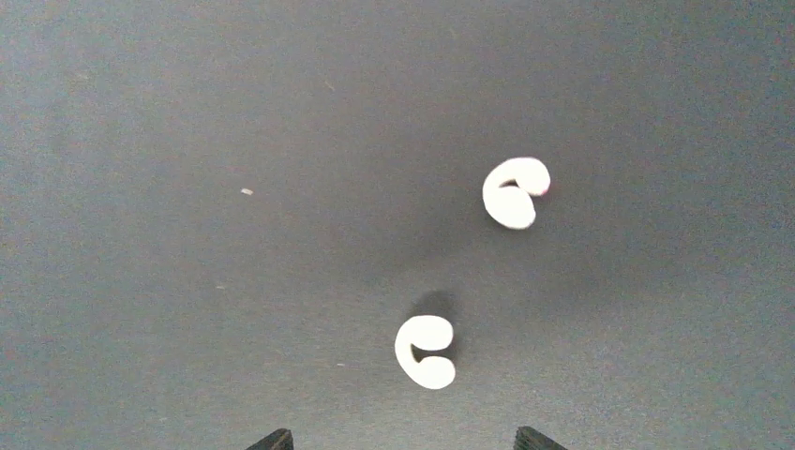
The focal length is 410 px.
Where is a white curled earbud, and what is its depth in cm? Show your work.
Pixel: (426, 330)
Edge pixels: (422, 316), (426, 387)
Size in pixels = √((426 - 422)² + (387 - 316)²) = 71 px
Actual size ≈ 2.8 cm
Depth = focal length × actual size / size in pixels = 410 × 2.8 / 71 = 16.2 cm
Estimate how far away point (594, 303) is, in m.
0.158
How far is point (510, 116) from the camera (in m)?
0.182
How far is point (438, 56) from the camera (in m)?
0.196
